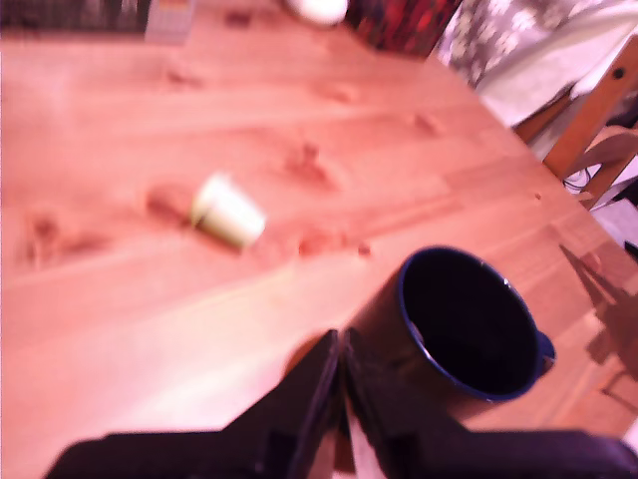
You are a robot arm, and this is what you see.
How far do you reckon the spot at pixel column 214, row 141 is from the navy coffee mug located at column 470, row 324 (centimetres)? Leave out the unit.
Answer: 23.2
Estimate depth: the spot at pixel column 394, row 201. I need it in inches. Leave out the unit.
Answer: 16.4
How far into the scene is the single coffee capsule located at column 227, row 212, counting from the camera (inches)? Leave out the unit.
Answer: 11.7
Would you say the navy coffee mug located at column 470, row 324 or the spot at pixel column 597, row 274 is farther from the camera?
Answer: spot at pixel column 597, row 274
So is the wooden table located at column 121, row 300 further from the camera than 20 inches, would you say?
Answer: no
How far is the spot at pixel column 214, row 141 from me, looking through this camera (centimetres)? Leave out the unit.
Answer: 35.7
